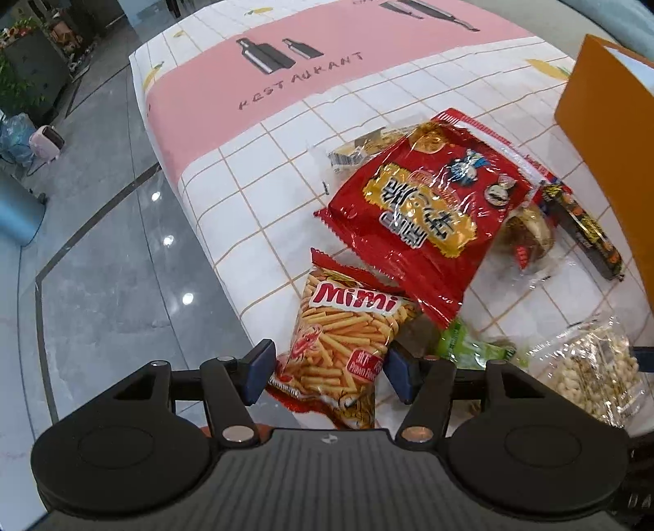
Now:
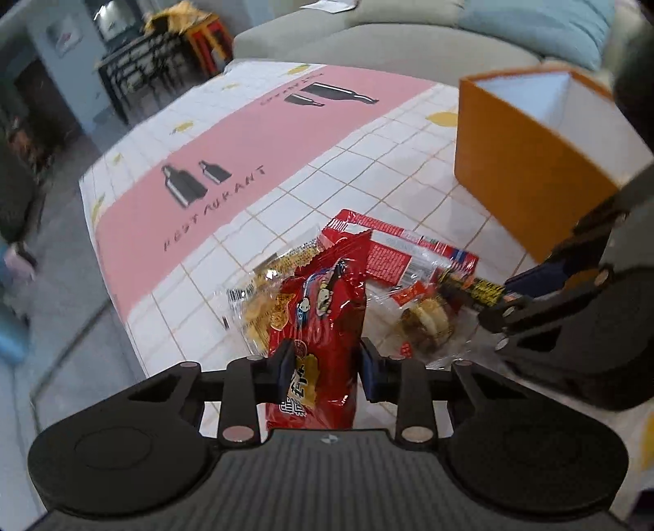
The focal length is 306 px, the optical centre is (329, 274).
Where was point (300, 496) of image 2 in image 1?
on the gripper
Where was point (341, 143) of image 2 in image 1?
[444, 53]
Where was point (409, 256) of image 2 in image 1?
[517, 167]
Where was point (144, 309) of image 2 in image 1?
[207, 164]
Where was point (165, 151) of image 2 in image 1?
[240, 27]
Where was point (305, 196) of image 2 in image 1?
[409, 87]
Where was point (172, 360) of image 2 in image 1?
[238, 217]
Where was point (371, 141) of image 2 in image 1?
[475, 61]
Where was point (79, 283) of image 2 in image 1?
[107, 162]
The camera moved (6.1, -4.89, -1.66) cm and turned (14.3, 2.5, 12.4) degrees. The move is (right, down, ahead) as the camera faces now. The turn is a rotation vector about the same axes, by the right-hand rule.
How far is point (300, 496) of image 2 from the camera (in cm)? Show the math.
Same point in image 1: it moves with the camera, so can't triangulate
Depth by eye: about 4.4 cm
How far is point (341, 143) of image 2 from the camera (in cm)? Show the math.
Same point in image 1: (444, 53)
Lens distortion: too large to triangulate
Depth by eye: about 37.5 cm
